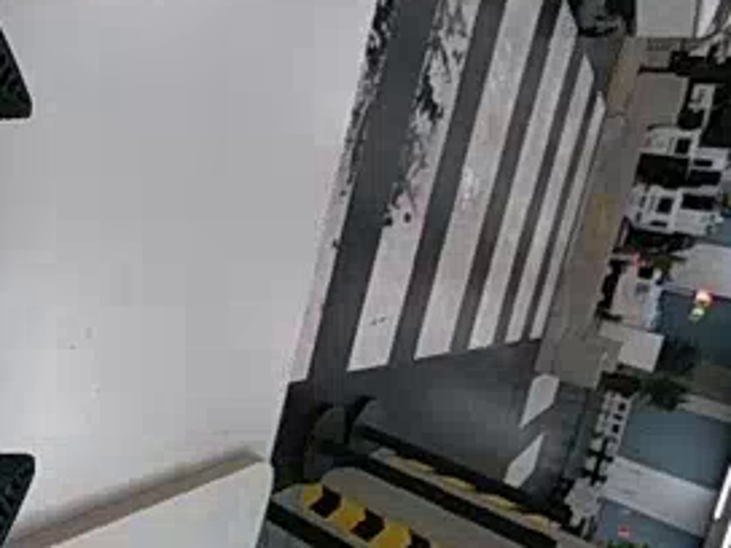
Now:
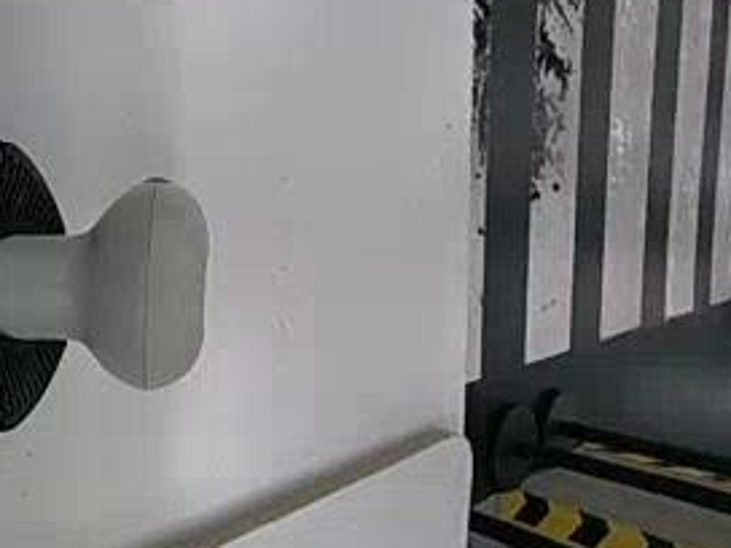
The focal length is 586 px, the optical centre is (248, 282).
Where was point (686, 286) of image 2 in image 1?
[491, 323]
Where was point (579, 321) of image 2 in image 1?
[400, 340]
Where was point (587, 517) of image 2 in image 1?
[369, 514]
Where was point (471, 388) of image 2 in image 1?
[295, 387]
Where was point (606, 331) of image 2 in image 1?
[420, 352]
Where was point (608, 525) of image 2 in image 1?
[384, 522]
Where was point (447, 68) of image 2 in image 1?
[328, 125]
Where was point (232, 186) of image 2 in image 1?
[99, 209]
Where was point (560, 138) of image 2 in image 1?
[420, 174]
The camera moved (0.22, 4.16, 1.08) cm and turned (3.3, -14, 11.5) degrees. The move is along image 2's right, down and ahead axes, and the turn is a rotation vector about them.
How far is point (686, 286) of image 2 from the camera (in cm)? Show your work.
Match in image 1: (491, 323)
Lens distortion: small
Without the rotation = (491, 323) rotated by (-3.3, 14, -11.5) degrees = (690, 293)
Shift in y = 293 - 286 = 7 px, too small to triangulate
Depth by eye ≈ 350.0 cm
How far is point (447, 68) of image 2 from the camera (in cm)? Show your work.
Match in image 1: (328, 125)
Lens distortion: small
Without the rotation = (328, 125) rotated by (-3.3, 14, -11.5) degrees = (447, 124)
Shift in y = 124 - 68 = 56 px
Pixels from centre = 124 - 282 = -158 px
Depth = (focal length · move down - pixels from centre · move ahead) / shift = (586 · 4.16 - (-158) · 1.08) / 56 = (2437.76 - (-170.64)) / 56 = 2608.4 / 56 = 46.6 cm
